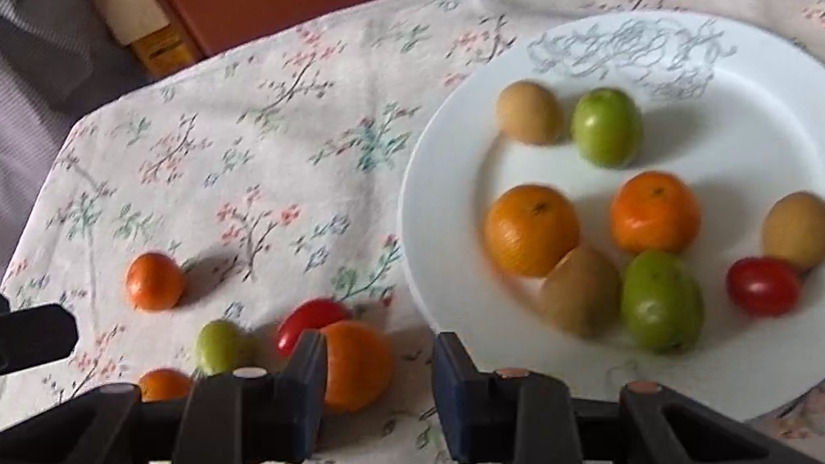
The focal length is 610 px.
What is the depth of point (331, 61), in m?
0.356
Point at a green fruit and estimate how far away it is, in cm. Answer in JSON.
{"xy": [660, 293], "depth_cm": 17.2}
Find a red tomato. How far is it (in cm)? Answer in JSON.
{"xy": [760, 286], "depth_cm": 16.7}
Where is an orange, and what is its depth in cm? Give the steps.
Position in the image: (533, 226)
Edges: (494, 263), (564, 196)
Span in the image = sqrt((564 - 494)**2 + (263 - 196)**2) = 97 px
Real span ~ 3.5 cm
Depth = focal length * real span / span in the image = 610 * 3.5 / 97 = 22.0 cm
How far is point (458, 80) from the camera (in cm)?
31.3
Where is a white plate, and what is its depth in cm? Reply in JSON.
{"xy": [747, 120], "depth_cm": 22.5}
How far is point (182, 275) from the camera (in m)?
0.286
